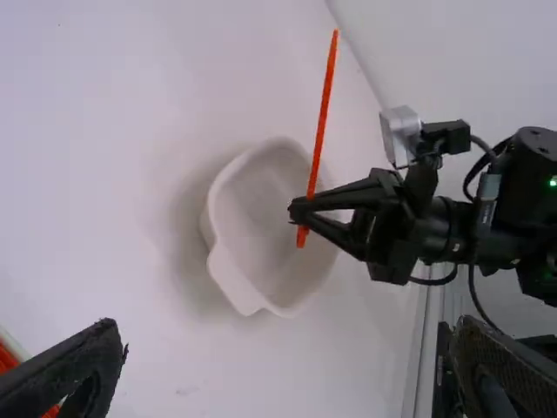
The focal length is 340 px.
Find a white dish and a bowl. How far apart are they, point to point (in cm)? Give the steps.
White dish: pixel (228, 288), depth ≈ 24.8 cm
Bowl: pixel (228, 262), depth ≈ 25.5 cm
Difference in the image plane ≈ 1.8 cm
Depth difference = 25.5 − 24.8 = 0.7 cm
Distance = √(difference in the image plane² + depth difference²) = √(1.8² + 0.7²) = 1.9 cm
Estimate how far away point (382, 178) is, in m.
0.307
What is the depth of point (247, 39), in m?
0.473
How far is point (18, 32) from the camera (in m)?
0.235
